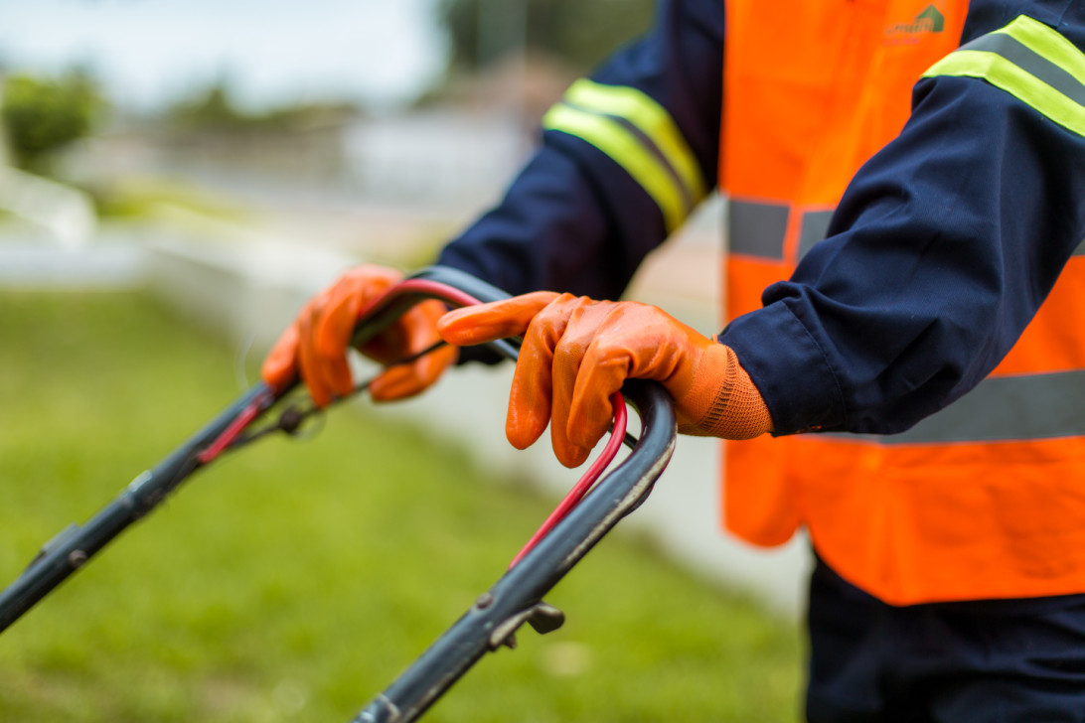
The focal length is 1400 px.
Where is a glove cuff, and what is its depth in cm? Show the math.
Location: (725, 399)
Endpoints: (705, 349), (741, 438)
Apparent span = √((741 - 705)² + (438 - 349)²) = 96 px
Actual span ≈ 6.3 cm
Depth = focal length · actual span / apparent span = 1400 · 6.3 / 96 = 91.9 cm
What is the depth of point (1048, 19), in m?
0.940
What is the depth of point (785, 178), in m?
1.233
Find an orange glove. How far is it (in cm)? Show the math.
Location: (603, 363)
Endpoints: (440, 334), (763, 402)
Apparent span = √((763 - 440)² + (402 - 334)²) = 330 px
Actual span ≈ 21.9 cm
Depth = focal length · actual span / apparent span = 1400 · 21.9 / 330 = 92.9 cm
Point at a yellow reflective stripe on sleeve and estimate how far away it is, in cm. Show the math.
Location: (623, 156)
Endpoints: (558, 103), (687, 210)
Apparent span = √((687 - 558)² + (210 - 103)²) = 168 px
Actual span ≈ 16.2 cm
Depth = focal length · actual span / apparent span = 1400 · 16.2 / 168 = 135.0 cm
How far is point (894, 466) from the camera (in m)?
1.125
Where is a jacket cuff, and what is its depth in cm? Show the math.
Location: (788, 369)
Endpoints: (747, 313), (830, 430)
Apparent span = √((830 - 747)² + (430 - 313)²) = 143 px
Actual span ≈ 9.3 cm
Depth = focal length · actual span / apparent span = 1400 · 9.3 / 143 = 91.0 cm
